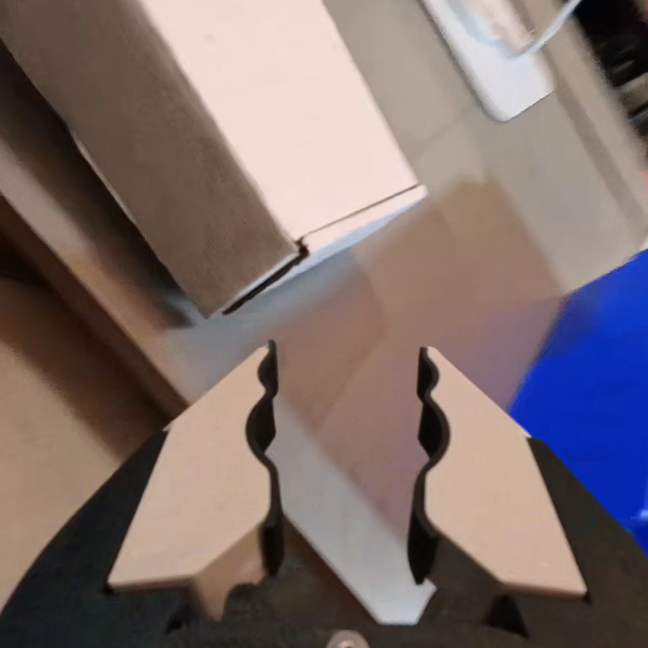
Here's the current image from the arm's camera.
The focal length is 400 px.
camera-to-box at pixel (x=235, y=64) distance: 13.5 cm
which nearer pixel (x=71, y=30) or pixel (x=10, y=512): pixel (x=71, y=30)
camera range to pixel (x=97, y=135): 14.6 cm
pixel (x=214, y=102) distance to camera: 12.4 cm
